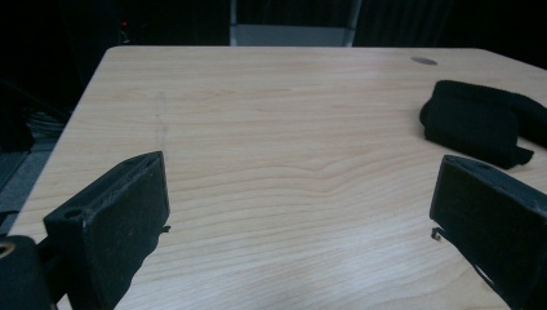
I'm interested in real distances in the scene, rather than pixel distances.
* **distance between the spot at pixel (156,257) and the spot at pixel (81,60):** 113.2 centimeters.
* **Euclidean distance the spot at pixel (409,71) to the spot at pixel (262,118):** 32.2 centimeters.
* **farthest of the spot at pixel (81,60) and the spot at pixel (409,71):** The spot at pixel (81,60).
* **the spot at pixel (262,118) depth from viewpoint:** 28.6 centimeters.
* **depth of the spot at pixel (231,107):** 29.8 centimeters.
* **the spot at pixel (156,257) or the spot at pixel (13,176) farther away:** The spot at pixel (13,176).
